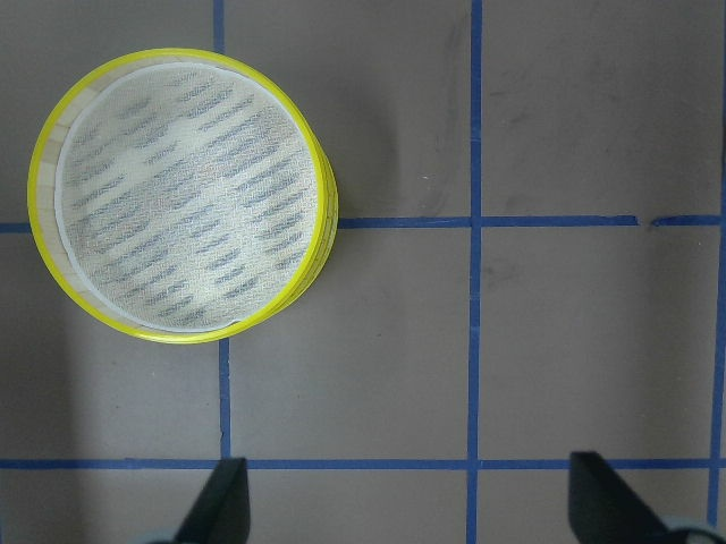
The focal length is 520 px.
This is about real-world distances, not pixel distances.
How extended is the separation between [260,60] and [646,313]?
17.24 inches

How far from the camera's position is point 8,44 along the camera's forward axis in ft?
1.626

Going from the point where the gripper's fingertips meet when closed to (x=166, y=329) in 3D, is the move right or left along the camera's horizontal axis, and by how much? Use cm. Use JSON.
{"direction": "left", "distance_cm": 17.4}

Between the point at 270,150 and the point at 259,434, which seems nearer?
the point at 270,150

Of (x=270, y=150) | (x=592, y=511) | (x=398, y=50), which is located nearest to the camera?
(x=592, y=511)

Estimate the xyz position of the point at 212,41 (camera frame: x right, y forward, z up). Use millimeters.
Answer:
(-147, 492, 214)

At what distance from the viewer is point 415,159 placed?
495 millimetres

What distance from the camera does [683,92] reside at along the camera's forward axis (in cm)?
48.6

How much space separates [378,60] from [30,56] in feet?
1.089

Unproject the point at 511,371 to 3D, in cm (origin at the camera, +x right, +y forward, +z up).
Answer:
(13.7, 50.8, -9.9)

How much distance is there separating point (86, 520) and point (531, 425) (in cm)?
45.6

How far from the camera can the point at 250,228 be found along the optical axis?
1.365 ft

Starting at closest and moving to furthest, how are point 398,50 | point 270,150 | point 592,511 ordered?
point 592,511 < point 270,150 < point 398,50

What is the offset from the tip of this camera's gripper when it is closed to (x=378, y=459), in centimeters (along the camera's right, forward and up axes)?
(-0.2, 35.7, -12.8)

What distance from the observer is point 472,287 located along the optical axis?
19.79 inches

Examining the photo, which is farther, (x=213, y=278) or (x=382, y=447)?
(x=382, y=447)

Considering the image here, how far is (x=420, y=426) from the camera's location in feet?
1.684

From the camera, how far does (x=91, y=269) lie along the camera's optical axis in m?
0.416

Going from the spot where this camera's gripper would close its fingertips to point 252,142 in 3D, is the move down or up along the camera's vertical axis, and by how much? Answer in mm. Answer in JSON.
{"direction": "up", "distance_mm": 159}

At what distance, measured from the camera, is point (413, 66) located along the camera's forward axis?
1.603 feet

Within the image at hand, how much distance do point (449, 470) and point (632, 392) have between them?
193mm

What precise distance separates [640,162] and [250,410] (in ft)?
1.454

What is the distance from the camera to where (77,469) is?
1.719 feet

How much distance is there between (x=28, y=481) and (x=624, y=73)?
0.705m

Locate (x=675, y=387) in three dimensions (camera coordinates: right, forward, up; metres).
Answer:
(0.296, 0.506, -0.115)

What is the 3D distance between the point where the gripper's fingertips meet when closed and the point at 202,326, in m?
0.301

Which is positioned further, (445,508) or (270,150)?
(445,508)
